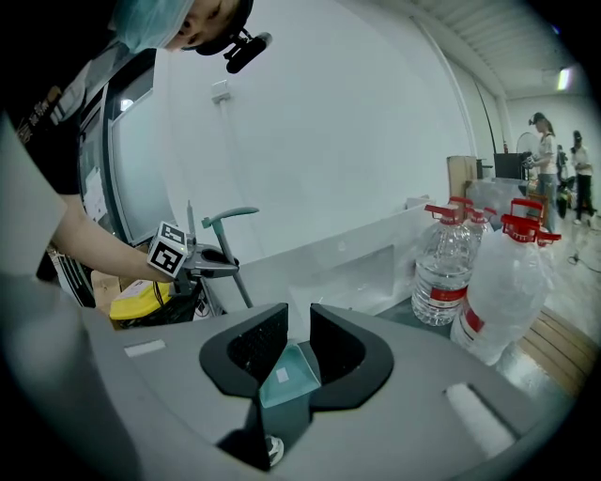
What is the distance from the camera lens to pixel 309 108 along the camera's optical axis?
0.503 m

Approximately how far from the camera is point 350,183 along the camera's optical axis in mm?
624

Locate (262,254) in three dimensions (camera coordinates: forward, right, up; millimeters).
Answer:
(658, -184, -85)

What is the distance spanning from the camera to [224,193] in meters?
0.557

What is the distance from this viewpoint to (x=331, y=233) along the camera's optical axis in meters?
0.677

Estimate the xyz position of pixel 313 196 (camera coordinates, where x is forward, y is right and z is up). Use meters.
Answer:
(0.617, 0.053, 0.176)

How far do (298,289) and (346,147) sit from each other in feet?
2.133

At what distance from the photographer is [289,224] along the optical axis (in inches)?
25.08

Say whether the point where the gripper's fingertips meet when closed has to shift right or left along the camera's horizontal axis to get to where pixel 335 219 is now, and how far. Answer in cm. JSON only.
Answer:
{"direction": "right", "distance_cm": 17.1}

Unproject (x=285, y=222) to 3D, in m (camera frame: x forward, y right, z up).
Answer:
(0.630, -0.073, 0.064)

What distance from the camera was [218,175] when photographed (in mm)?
531

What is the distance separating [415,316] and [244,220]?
3.065 ft

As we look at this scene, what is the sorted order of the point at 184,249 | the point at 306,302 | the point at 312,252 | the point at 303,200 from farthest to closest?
the point at 303,200 → the point at 306,302 → the point at 312,252 → the point at 184,249

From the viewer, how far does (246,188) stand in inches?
22.30

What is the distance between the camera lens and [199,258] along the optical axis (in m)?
0.267

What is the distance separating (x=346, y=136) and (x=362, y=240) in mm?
481

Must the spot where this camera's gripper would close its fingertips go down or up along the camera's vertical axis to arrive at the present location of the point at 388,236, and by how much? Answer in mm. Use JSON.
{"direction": "up", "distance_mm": 53}

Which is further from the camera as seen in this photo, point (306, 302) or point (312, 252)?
point (306, 302)

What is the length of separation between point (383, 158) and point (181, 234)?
2.822ft

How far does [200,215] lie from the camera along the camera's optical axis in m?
0.563

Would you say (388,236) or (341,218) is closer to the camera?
(388,236)

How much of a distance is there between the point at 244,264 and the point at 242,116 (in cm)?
61.4

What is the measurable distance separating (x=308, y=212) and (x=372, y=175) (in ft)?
1.227

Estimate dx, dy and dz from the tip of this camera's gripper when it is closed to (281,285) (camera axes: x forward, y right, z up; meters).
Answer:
(0.377, -0.064, -0.120)

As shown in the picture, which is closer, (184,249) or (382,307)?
(184,249)

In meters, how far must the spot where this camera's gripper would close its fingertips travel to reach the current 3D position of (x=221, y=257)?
0.281

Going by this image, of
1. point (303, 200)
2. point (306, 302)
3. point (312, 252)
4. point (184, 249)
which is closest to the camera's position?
point (184, 249)
